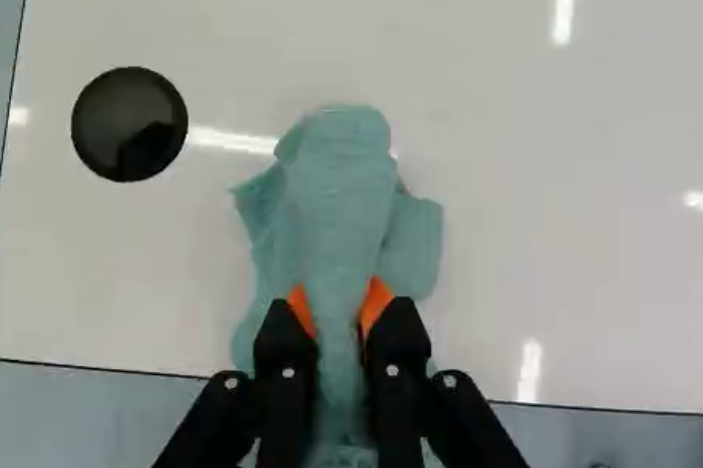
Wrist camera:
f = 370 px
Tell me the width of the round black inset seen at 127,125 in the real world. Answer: 90 millimeters or so.
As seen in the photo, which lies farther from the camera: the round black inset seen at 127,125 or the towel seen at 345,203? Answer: The round black inset lies farther out.
